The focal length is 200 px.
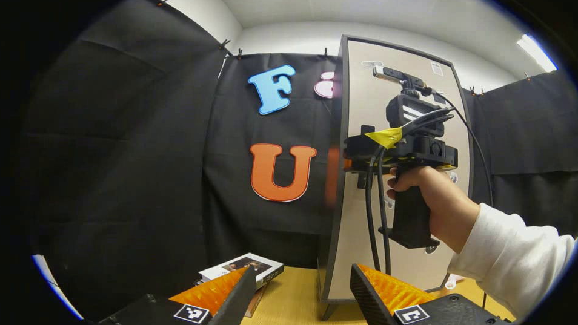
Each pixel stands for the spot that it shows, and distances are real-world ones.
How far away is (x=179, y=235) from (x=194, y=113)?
24.71 inches

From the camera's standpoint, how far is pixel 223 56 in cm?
100.8

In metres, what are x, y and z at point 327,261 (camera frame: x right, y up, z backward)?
(0.082, -0.250, -0.371)

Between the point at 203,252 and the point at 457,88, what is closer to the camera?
the point at 457,88

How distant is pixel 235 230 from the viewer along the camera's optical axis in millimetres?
830

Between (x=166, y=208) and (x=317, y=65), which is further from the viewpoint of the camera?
(x=317, y=65)

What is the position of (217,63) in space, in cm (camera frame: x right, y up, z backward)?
(-43.7, 67.4, -95.9)

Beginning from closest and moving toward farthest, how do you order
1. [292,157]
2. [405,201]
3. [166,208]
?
1. [405,201]
2. [166,208]
3. [292,157]

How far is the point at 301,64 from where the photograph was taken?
3.484ft

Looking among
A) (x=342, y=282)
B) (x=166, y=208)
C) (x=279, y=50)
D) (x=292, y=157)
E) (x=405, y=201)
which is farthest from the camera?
(x=279, y=50)

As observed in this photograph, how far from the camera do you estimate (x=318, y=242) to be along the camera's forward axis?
0.763 metres

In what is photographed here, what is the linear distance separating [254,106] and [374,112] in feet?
2.405

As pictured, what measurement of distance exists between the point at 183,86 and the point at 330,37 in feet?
3.484

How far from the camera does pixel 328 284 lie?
1.175 feet

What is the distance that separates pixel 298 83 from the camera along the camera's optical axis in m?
1.020

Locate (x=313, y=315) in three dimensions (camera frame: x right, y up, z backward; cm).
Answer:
(5.8, -50.3, -39.5)

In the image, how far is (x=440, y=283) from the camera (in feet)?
1.008

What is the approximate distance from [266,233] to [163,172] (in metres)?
0.542

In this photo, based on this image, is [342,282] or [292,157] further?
[292,157]

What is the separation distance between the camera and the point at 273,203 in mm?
829

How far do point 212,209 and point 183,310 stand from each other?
0.873 metres

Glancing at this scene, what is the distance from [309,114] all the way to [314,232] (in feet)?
2.102

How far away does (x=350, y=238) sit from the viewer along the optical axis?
0.365 meters
